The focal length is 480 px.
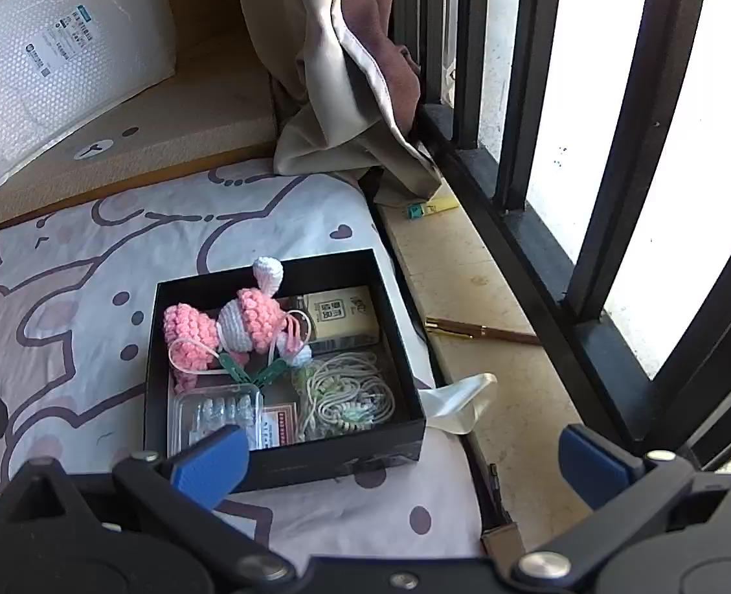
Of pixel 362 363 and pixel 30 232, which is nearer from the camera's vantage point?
pixel 362 363

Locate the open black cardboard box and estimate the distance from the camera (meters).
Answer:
(280, 463), 0.313 meters

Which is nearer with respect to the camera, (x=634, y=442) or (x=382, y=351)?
(x=634, y=442)

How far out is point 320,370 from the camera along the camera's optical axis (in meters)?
0.39

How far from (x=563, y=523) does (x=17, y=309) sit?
2.119 feet

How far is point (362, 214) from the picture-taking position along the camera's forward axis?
0.59 meters

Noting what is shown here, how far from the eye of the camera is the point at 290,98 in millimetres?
694

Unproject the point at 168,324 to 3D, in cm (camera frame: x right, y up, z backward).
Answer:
(-16.0, -2.2, -36.9)

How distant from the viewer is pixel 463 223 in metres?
0.62

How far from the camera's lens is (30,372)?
16.62 inches

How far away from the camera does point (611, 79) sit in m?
0.29

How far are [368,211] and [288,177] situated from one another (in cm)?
11.8

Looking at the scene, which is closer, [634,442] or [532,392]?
[634,442]

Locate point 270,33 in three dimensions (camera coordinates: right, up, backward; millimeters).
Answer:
(-161, 426, -688)

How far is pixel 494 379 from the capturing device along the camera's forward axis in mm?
424

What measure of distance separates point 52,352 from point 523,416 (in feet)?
1.62

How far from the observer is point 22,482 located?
0.07 m

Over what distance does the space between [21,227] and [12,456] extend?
1.323 feet
